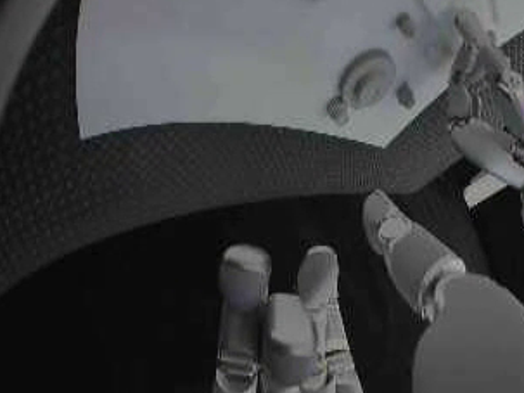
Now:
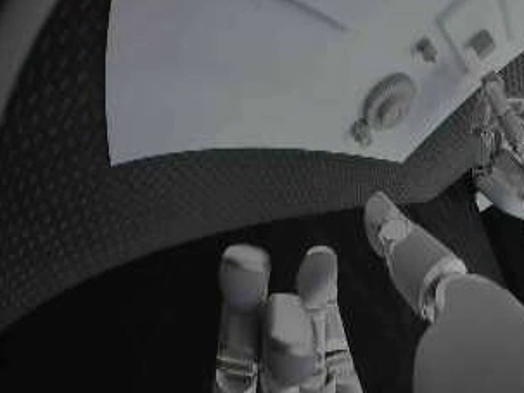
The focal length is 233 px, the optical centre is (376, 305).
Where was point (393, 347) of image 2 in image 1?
[377, 338]
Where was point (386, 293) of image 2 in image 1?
[371, 284]
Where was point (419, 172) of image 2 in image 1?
[404, 158]
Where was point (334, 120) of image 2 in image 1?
[309, 97]
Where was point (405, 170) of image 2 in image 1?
[389, 156]
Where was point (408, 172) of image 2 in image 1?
[393, 158]
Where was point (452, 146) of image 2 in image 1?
[438, 134]
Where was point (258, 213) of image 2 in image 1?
[234, 193]
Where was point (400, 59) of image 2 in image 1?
[377, 34]
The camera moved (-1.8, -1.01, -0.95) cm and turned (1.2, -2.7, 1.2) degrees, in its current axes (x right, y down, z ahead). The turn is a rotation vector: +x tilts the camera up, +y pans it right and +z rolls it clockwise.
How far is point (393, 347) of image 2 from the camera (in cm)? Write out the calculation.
In image 1: (377, 338)
Lens distortion: too large to triangulate
Depth by eye ≈ 81.0 cm
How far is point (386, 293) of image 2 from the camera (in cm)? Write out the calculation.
In image 1: (371, 284)
Lens distortion: small
Corrected for the turn = (371, 284) rotated by (-1.2, 2.7, -1.2) degrees = (382, 289)
Shift in x = 382 - 386 = -4 px, too small to triangulate
Depth by eye ≈ 86.3 cm
